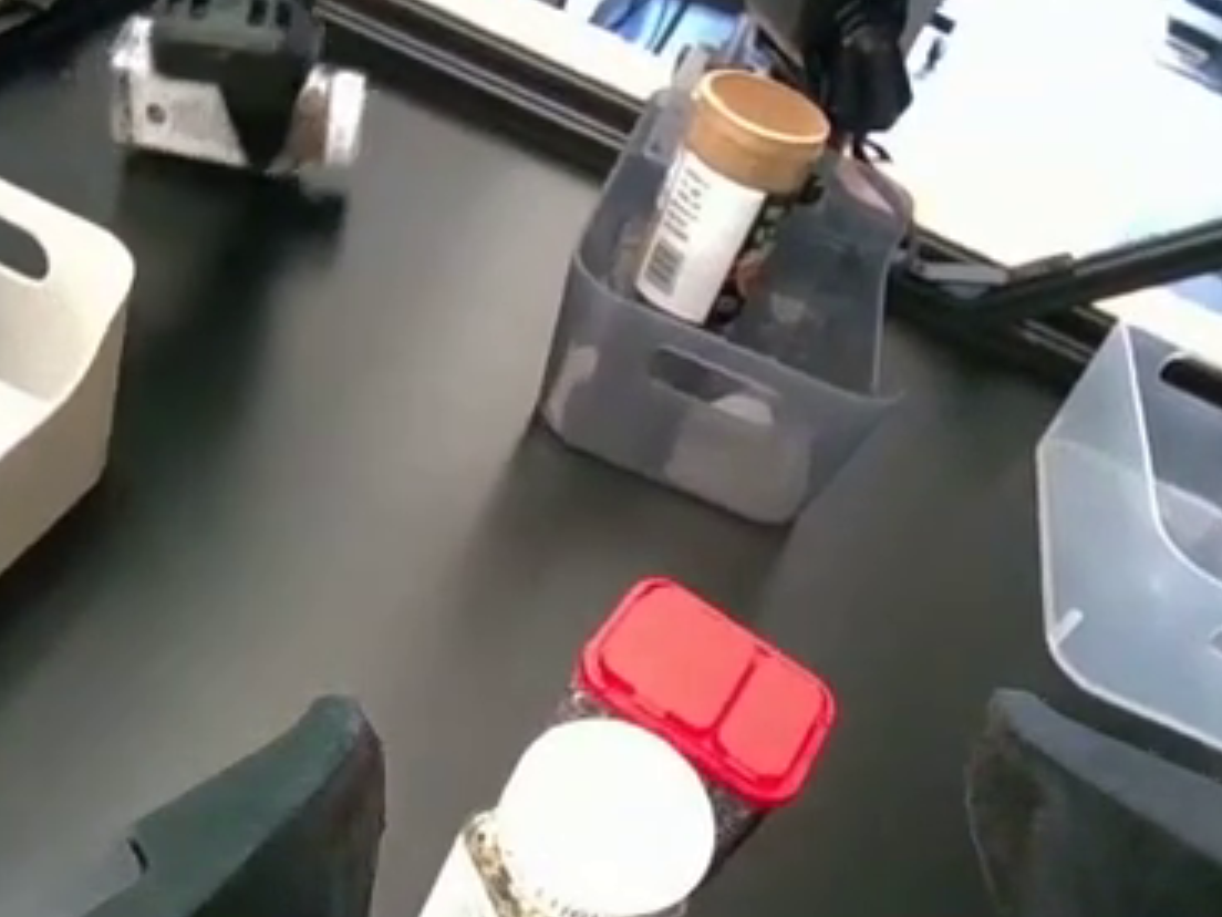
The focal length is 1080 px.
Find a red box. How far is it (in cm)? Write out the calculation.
Pixel: (702, 689)
Endpoints: (604, 618), (795, 793)
Apparent size = √((795 − 604)² + (793 − 618)²) = 259 px
Actual size ≈ 6.5 cm
Depth = focal length × actual size / apparent size = 1080 × 6.5 / 259 = 27.1 cm
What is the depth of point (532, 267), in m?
0.527
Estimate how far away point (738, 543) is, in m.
0.445
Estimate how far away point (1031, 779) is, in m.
0.092
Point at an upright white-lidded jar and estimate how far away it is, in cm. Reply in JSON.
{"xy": [566, 895], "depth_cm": 21.0}
